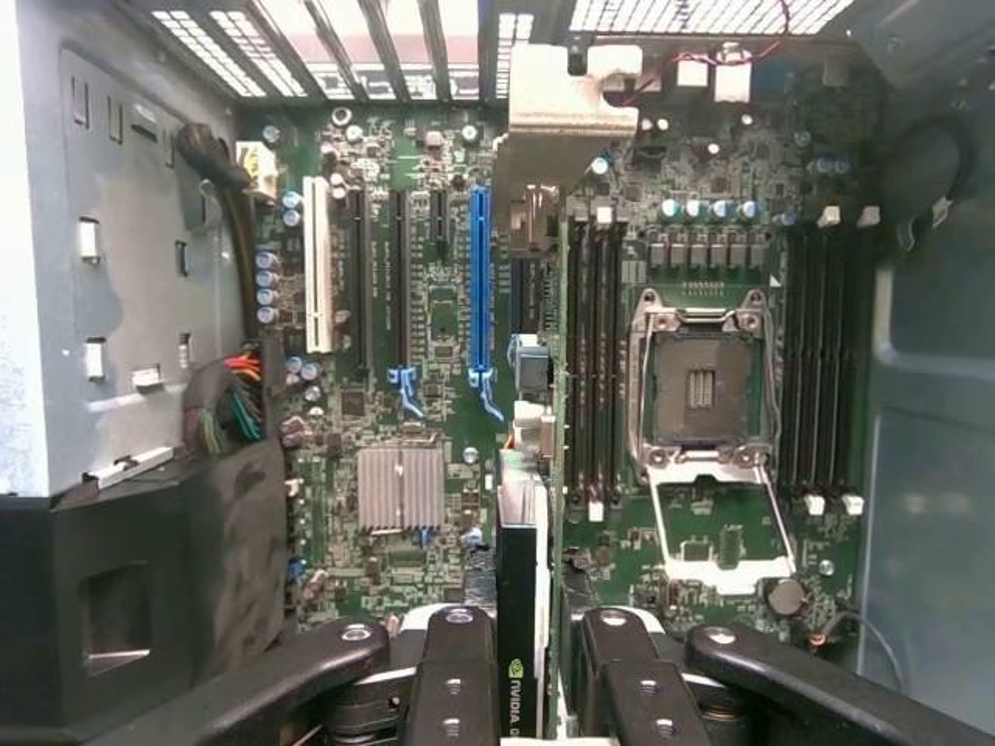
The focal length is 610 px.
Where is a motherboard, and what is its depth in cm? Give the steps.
Position in the image: (712, 216)
Opposite edges: (283, 339), (864, 354)
Apparent span = √((864 − 283)² + (354 − 339)²) = 581 px
Physical span ≈ 30.4 cm
Distance from the camera = focal length × physical span / apparent span = 610 × 30.4 / 581 = 31.9 cm
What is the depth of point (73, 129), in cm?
18.7
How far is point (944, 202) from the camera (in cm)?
27.2
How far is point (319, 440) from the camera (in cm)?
32.1
